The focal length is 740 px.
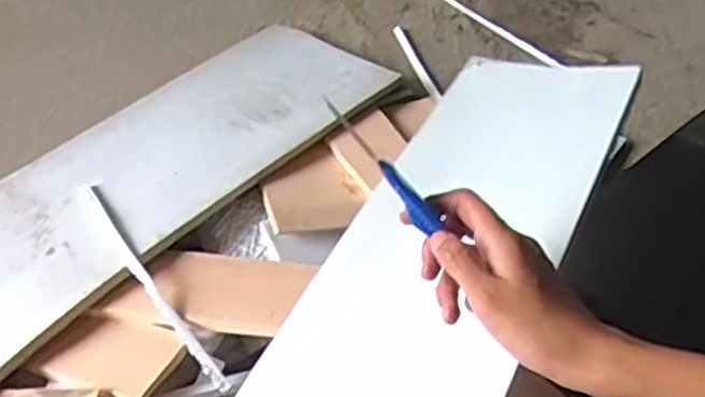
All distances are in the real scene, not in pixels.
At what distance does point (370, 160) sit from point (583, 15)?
0.441 m

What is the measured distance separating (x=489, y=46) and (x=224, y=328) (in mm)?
545

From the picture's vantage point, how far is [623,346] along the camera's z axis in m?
0.358

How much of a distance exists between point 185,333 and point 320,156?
244 millimetres

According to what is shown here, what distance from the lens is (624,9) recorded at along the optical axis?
101.8 cm

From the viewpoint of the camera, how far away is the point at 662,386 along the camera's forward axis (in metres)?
0.353

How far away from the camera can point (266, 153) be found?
76.4cm

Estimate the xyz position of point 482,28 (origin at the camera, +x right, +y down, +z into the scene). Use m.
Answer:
(0.174, -0.229, 0.988)

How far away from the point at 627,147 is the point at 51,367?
647mm

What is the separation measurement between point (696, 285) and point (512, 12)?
459 mm

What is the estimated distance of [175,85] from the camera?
0.871m

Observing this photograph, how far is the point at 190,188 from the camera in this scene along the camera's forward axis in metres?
0.735

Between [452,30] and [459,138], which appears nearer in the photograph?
[459,138]

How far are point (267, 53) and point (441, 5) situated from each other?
26.5 cm

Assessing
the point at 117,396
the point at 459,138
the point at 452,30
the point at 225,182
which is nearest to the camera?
the point at 117,396

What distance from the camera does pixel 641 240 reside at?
0.789 m

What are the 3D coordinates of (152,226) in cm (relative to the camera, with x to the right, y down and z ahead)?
(-18.4, 2.5, 69.7)

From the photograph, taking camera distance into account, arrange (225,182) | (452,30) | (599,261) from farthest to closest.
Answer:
(452,30)
(599,261)
(225,182)

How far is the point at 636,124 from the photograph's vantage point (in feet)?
2.849

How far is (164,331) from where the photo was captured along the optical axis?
62.2 centimetres

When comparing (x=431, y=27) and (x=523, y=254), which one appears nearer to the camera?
(x=523, y=254)

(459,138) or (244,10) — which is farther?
(244,10)

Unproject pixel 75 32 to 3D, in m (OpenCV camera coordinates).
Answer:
(-0.365, -0.219, 0.999)
